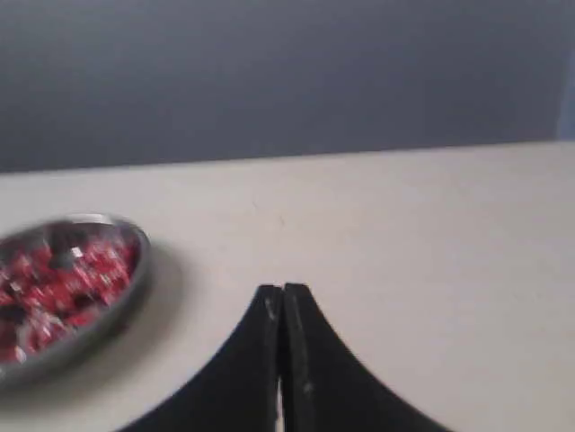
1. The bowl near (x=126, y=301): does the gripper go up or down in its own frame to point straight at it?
down
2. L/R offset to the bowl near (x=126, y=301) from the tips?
135 mm left
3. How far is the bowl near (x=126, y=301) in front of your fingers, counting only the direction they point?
230 mm
